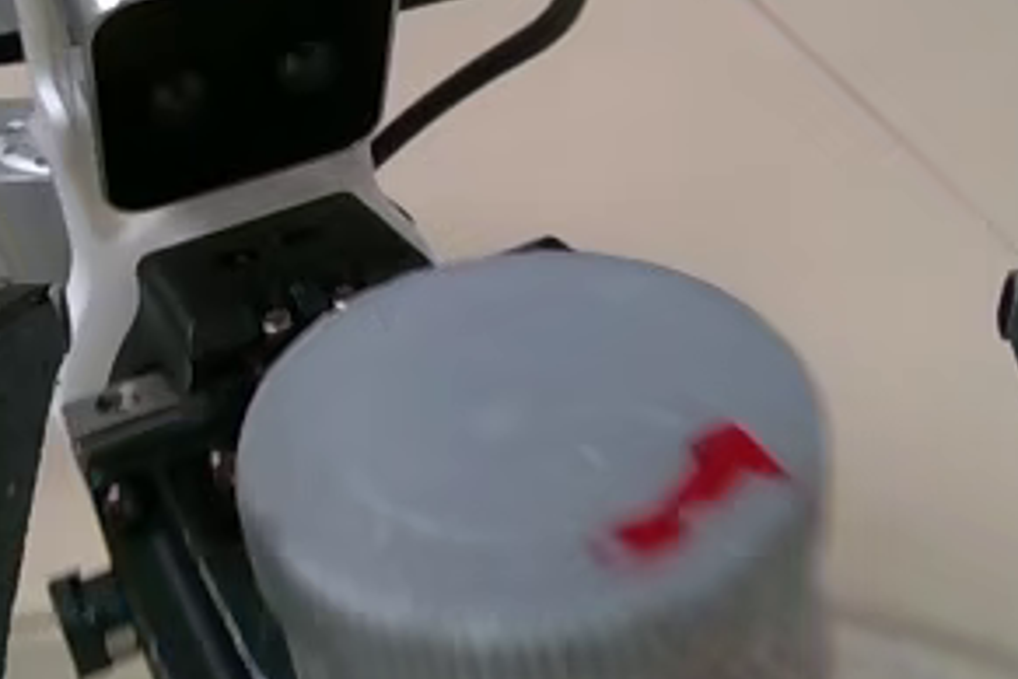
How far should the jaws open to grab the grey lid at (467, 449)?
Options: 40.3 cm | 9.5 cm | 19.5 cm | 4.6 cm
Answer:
4.6 cm
